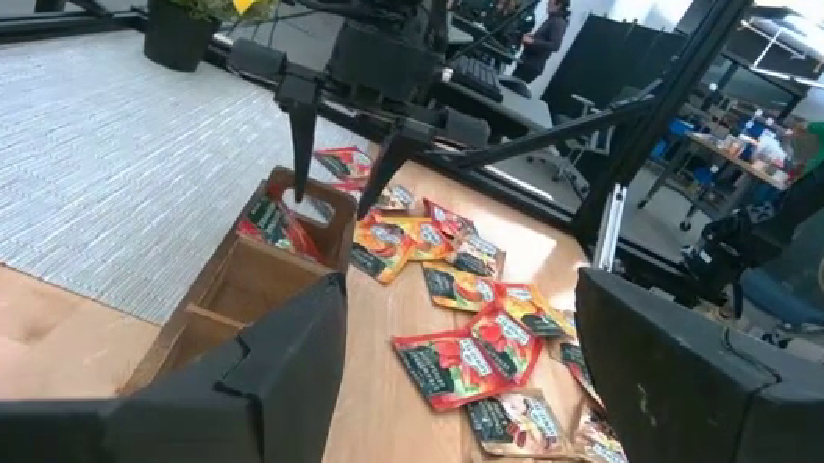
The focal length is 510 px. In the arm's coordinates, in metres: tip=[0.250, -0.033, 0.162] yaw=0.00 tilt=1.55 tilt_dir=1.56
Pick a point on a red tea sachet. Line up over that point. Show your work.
Red tea sachet: pixel (443, 359)
Where the gripper would land: below the picture
Error right in the picture ~ 0.097 m
Error up in the picture ~ 0.205 m
Picture right, in the arm's axes = (cos(yaw), sin(yaw)) = (cos(0.00), sin(0.00)) = (1.000, 0.000)
Picture up, in the arm's axes = (-sin(yaw), cos(yaw)) = (0.000, 1.000)
Move = error right * picture right + error up * picture up = 0.097 * (1.000, 0.000) + 0.205 * (0.000, 1.000) = (0.097, 0.205) m
Goal = tip + move = (0.250, -0.033) + (0.097, 0.205) = (0.347, 0.172) m
Length of the move = sqrt(0.097**2 + 0.205**2) = 0.227 m
Lined up to begin with (within 0.02 m)? 0.227 >= 0.02, so no
